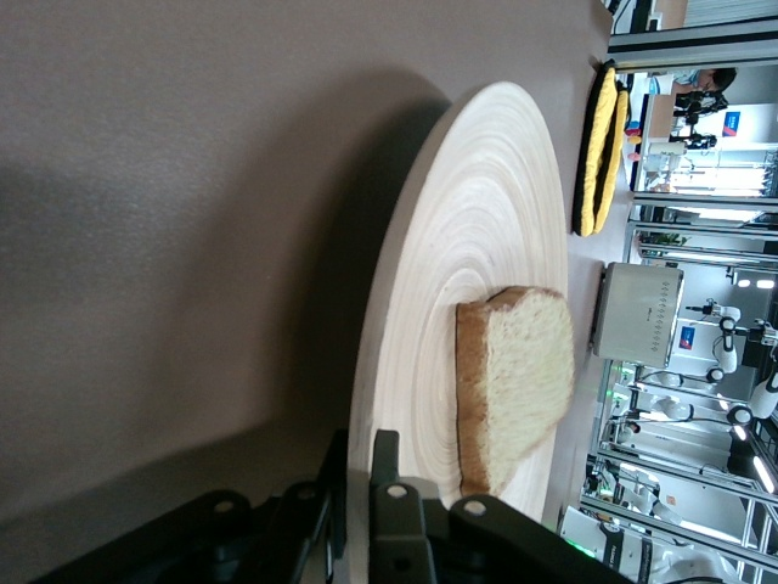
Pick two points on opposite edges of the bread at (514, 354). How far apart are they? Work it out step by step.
Actual size: about 12.3 cm
Edges: (514, 287), (514, 472)
Size in pixels = 472 - 287 = 185 px
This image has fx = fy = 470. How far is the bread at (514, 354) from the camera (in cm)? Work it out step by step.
Depth = focal length * actual size / size in pixels = 470 * 12.3 / 185 = 31.2 cm
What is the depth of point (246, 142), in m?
0.136
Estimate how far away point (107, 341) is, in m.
0.109
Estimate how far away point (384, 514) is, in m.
0.108
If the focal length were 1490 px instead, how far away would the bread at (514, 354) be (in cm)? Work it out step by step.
Depth = focal length * actual size / size in pixels = 1490 * 12.3 / 185 = 99.1 cm
